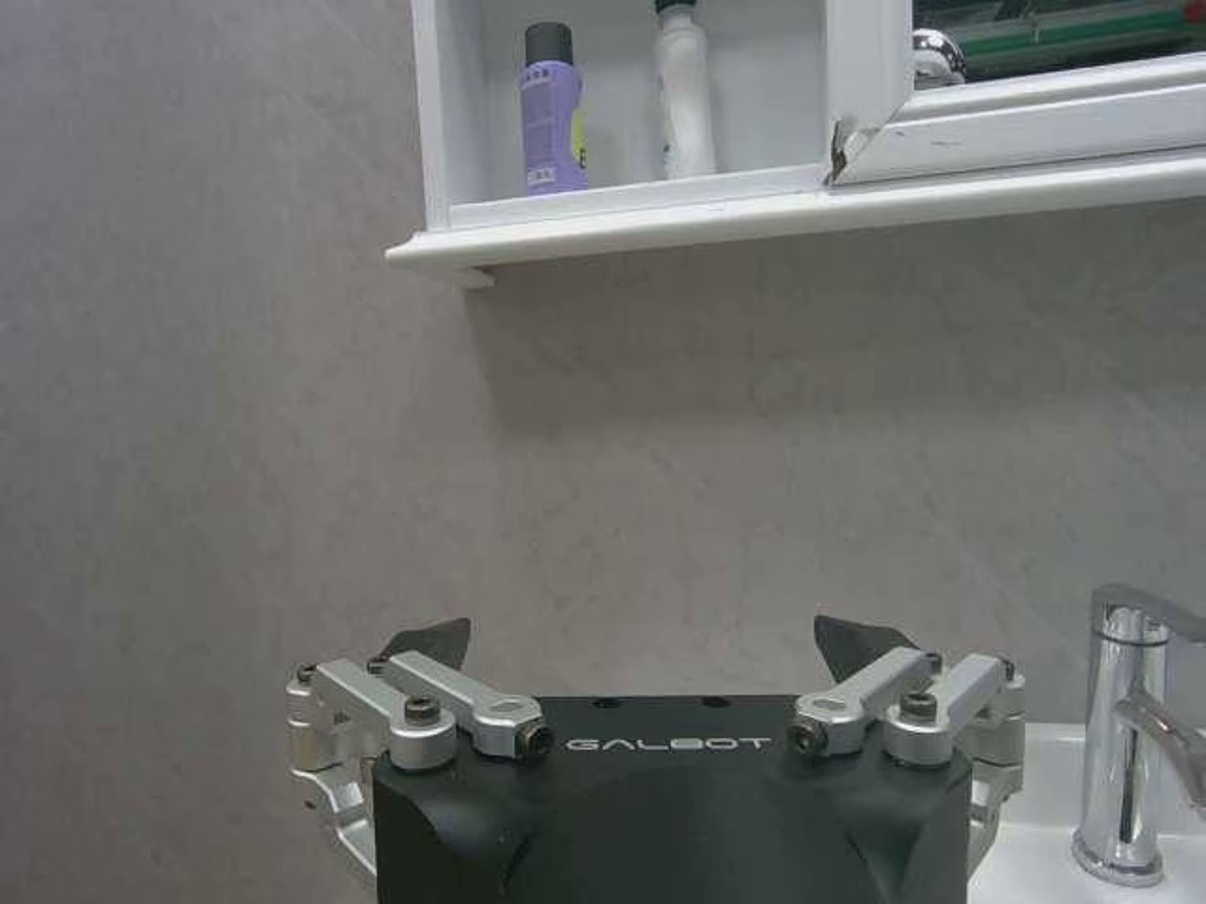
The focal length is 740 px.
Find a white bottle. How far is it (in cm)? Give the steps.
Position in the image: (681, 42)
Endpoints: (662, 89), (709, 86)
Size in pixels = √((709 − 662)² + (89 − 86)²) = 47 px
Actual size ≈ 3.3 cm
Depth = focal length × actual size / size in pixels = 740 × 3.3 / 47 = 52.0 cm
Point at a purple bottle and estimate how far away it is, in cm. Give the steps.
Position in the image: (551, 85)
Endpoints: (523, 110), (579, 107)
Size in pixels = √((579 − 523)² + (110 − 107)²) = 56 px
Actual size ≈ 3.9 cm
Depth = focal length × actual size / size in pixels = 740 × 3.9 / 56 = 51.5 cm
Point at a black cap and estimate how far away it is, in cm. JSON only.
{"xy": [551, 38], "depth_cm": 49.6}
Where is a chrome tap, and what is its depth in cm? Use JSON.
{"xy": [1133, 729], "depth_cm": 44.5}
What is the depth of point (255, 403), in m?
0.661
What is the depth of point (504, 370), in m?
0.611
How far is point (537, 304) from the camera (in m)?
0.599
